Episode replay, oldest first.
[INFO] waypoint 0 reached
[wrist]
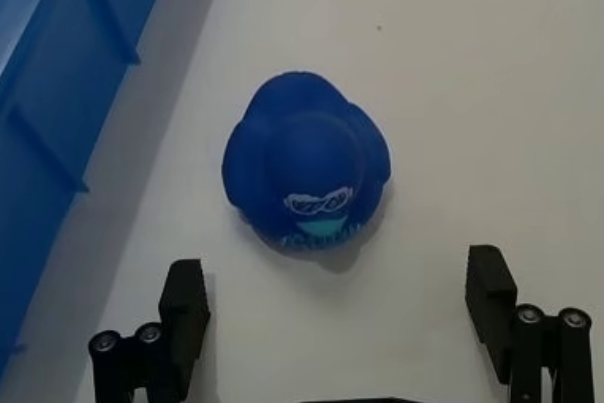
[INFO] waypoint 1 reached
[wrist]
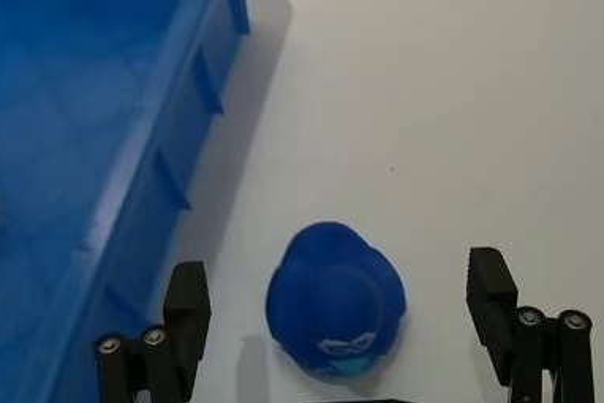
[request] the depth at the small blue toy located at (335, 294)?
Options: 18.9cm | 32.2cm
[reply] 18.9cm
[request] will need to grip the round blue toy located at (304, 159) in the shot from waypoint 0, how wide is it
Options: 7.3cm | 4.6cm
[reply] 4.6cm
